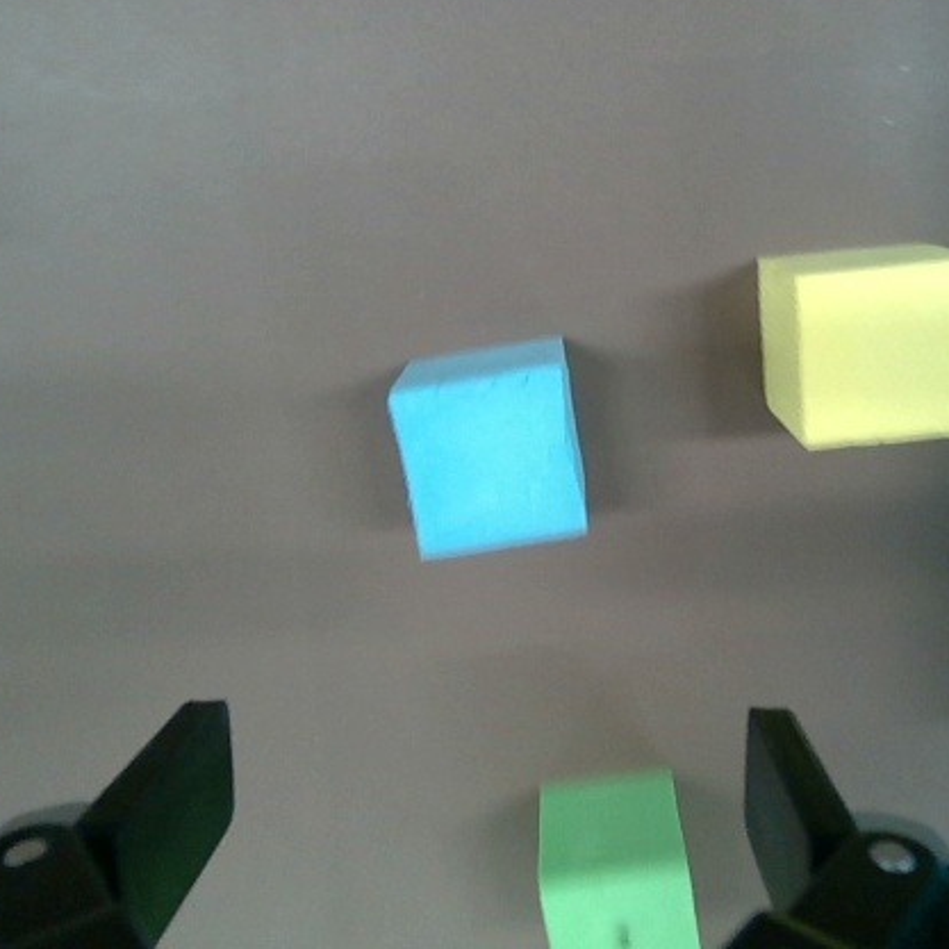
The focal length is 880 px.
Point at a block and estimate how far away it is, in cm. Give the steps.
Pixel: (485, 426)
Opposite edges: (473, 352), (505, 547)
Size in pixels = sqrt((505 - 473)**2 + (547 - 352)**2) = 198 px
Actual size ~ 7.3 cm
Distance = focal length * actual size / size in pixels = 880 * 7.3 / 198 = 32.4 cm
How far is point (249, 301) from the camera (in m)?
0.345
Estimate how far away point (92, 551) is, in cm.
37.3
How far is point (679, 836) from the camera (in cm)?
36.5
